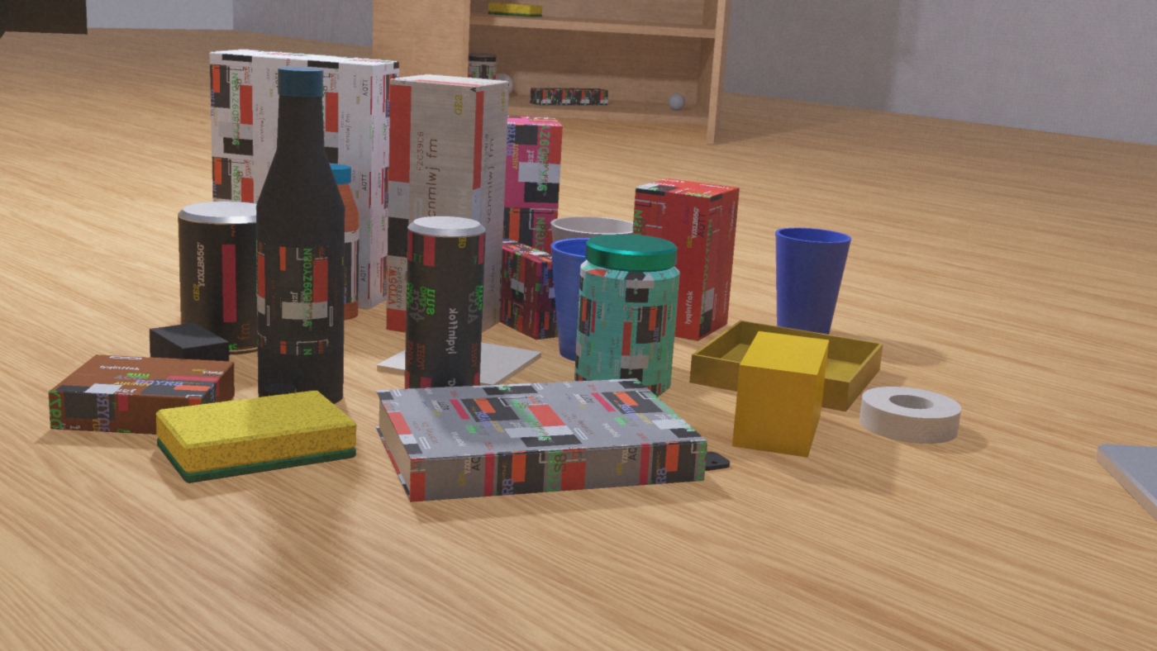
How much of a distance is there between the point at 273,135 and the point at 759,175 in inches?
45.57

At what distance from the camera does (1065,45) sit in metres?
3.116

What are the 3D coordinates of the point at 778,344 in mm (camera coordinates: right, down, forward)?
(142, 14, 894)

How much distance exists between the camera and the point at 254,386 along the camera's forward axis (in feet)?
3.026

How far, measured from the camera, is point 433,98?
3.351ft

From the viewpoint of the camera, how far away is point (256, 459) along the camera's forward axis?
2.501ft

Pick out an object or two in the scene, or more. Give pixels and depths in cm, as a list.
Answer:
- sponge (254, 435): 75.9 cm
- cup (809, 277): 111.2 cm

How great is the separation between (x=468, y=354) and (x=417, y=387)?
0.042 metres

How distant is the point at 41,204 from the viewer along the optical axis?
153.7cm

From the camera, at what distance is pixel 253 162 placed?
3.740 ft

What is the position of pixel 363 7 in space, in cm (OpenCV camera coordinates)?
(-85.7, -126.8, 502.5)

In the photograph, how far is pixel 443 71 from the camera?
8.416ft

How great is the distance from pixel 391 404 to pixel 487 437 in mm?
84

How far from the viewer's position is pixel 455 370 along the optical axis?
867 mm

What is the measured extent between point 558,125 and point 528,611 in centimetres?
64.0

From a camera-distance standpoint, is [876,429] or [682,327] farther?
[682,327]

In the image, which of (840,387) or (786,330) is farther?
(786,330)

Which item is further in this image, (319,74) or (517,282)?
(517,282)
